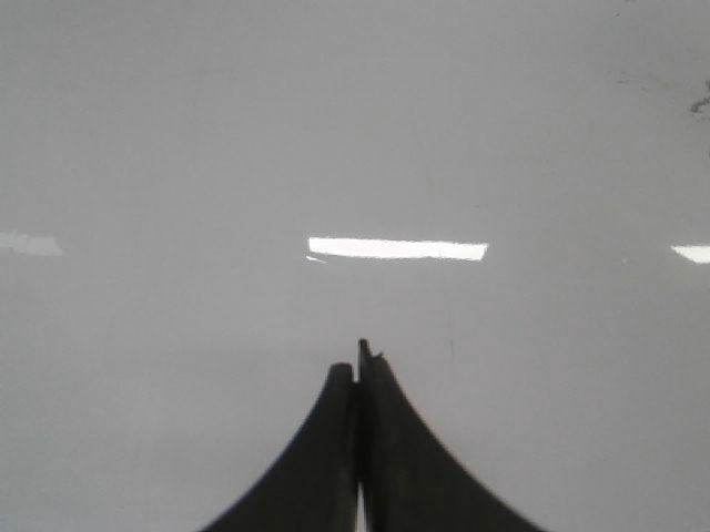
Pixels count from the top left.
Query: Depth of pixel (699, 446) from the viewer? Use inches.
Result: 13.9 in
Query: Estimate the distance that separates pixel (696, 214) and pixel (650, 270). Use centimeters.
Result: 4.9 cm
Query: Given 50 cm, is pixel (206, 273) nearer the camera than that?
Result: Yes
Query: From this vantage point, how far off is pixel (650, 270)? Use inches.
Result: 14.3 in
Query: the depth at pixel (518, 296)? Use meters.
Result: 0.361 m
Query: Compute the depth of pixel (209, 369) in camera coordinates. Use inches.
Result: 14.1 in
